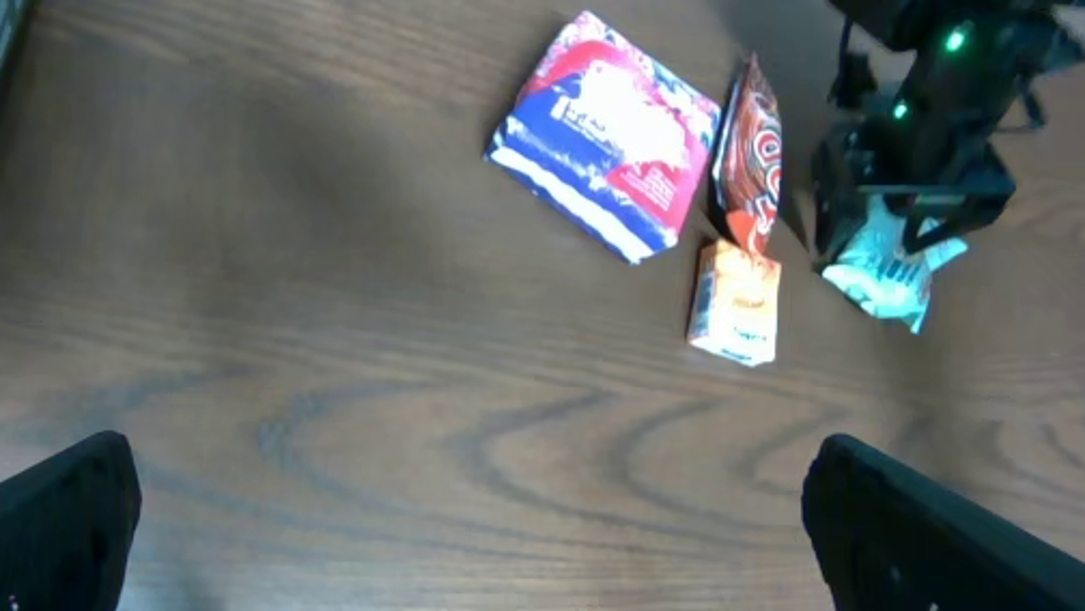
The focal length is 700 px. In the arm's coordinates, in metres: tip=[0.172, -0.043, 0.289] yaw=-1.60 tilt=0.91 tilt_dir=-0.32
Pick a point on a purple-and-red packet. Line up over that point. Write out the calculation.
Purple-and-red packet: pixel (606, 130)
Where the gripper would land: (259, 506)
Error right in the picture: about 0.189 m
Error up in the picture: about 0.235 m
Picture right, in the arm's axes = (cos(yaw), sin(yaw)) = (cos(-1.60), sin(-1.60)) = (-0.029, -1.000)
Picture up, in the arm's axes = (-sin(yaw), cos(yaw)) = (1.000, -0.029)
Move = error right * picture right + error up * picture up = 0.189 * (-0.029, -1.000) + 0.235 * (1.000, -0.029) = (0.230, -0.196) m
Target = tip + move = (0.172, -0.043) + (0.230, -0.196) = (0.402, -0.239) m
Distance to move = sqrt(0.230^2 + (-0.196)^2) = 0.302 m
Lined up to begin with (within 0.02 m)? 0.302 >= 0.02, so no
